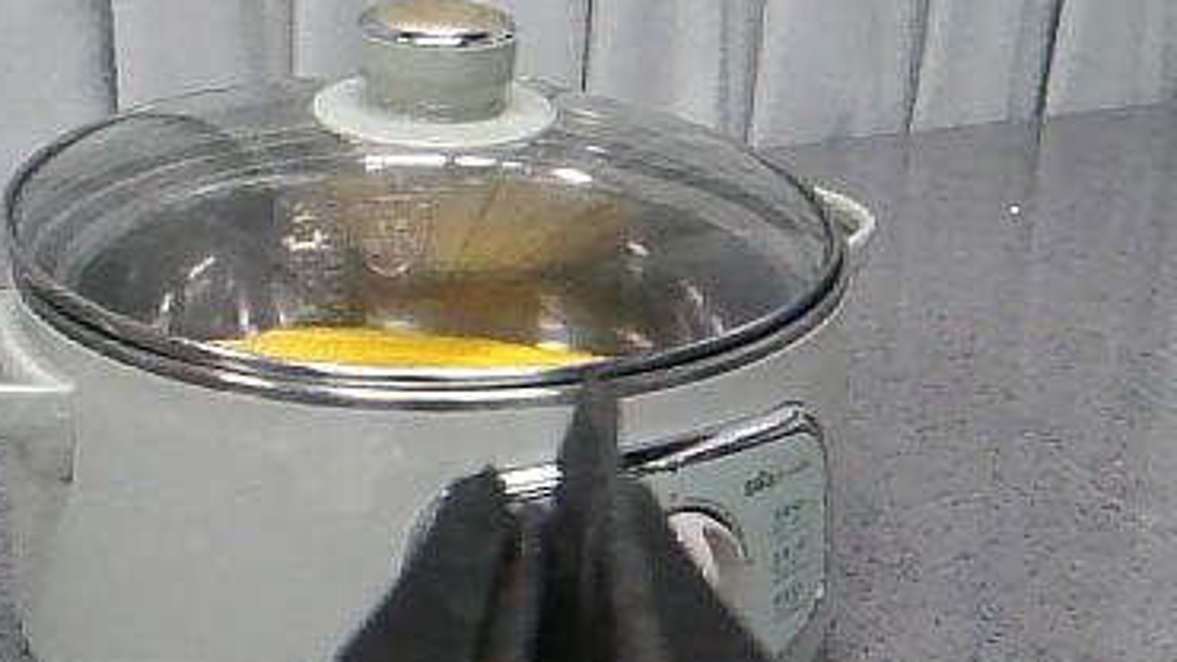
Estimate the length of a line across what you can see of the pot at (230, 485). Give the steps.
Physical span ~ 21.6 cm
Edge pixels: (15, 444), (841, 292)
Span in pixels = sqrt((841 - 15)**2 + (444 - 292)**2) = 840 px
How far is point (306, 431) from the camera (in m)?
0.351
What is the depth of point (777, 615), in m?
0.399
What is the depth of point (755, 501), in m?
0.385
